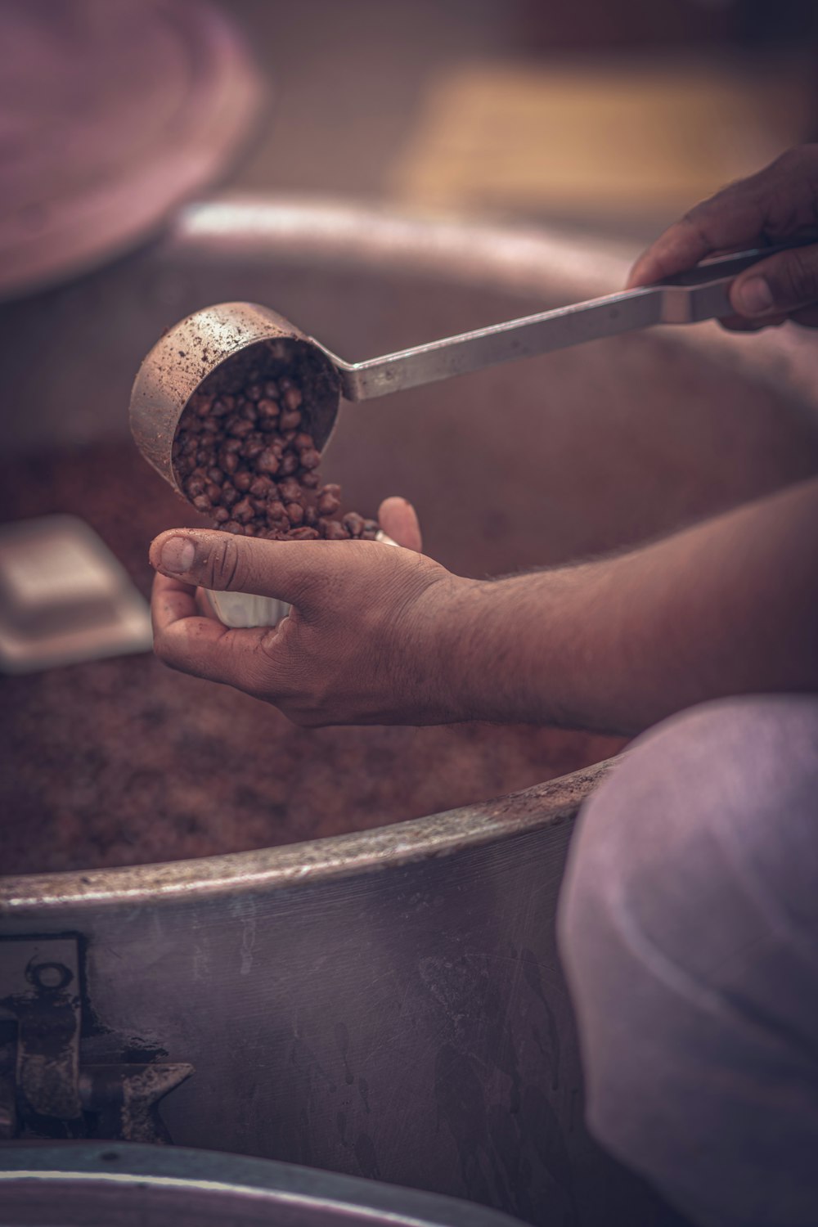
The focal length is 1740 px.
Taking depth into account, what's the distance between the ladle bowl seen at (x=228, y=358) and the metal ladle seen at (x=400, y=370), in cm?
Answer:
7.8 cm
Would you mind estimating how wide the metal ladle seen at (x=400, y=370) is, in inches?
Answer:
3.3 in
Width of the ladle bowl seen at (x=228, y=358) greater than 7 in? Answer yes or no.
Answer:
No
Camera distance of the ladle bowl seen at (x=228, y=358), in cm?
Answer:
76.9 cm
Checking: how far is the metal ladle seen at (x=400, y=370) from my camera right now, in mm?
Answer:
784 mm
